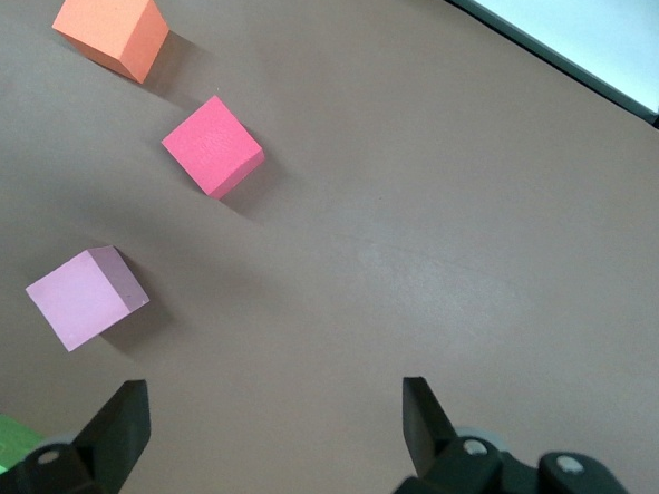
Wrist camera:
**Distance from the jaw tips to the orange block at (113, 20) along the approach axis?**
21.2 centimetres

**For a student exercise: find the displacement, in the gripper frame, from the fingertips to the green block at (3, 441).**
25.2 centimetres to the left, 15.1 centimetres down and 19.8 centimetres forward

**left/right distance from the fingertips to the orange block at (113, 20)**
14.3 centimetres to the left

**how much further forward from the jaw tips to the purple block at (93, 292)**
18.7 centimetres

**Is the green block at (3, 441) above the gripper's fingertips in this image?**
No

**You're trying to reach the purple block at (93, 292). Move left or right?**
Left

